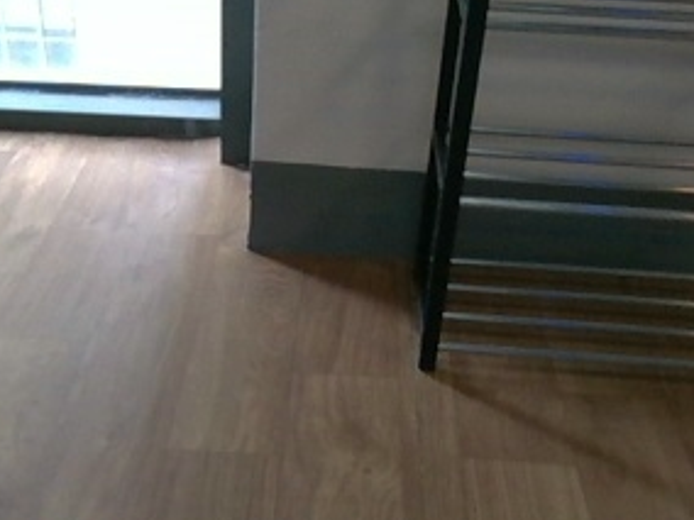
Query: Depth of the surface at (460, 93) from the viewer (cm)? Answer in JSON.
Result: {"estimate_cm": 90.2}
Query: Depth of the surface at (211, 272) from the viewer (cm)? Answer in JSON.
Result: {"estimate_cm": 113.5}
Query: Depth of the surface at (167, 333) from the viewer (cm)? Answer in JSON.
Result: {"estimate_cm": 100.8}
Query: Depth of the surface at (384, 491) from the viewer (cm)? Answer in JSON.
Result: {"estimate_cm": 80.8}
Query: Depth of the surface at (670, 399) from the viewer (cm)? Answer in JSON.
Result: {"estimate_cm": 94.3}
